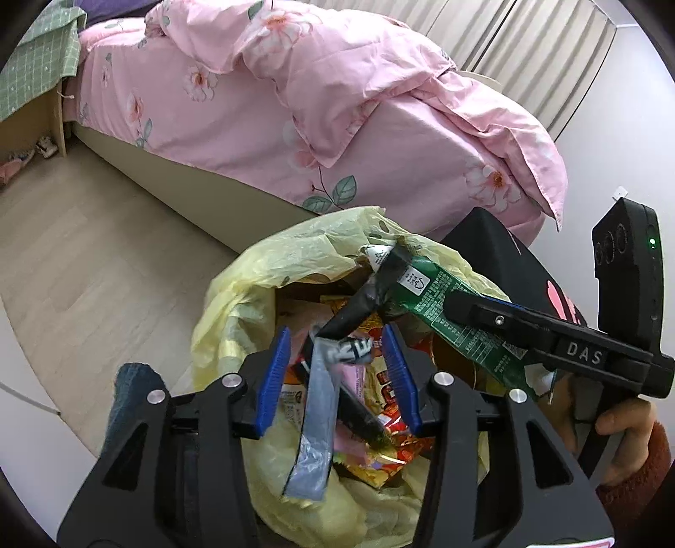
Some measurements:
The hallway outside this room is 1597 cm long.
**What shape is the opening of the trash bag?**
The opening of the trash bag is roughly round.

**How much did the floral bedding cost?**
I can't tell the price of the bedding from a photo.

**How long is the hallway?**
The hallway is 1597 cm long.

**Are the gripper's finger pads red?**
No, they're blue.

**Compare the yellow trash bag located at (262, 270) with point (384, 92): which one is closer to the camera?**
The yellow trash bag located at (262, 270)

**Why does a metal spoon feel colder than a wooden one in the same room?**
Metal conducts heat away from your hand faster than wood does.

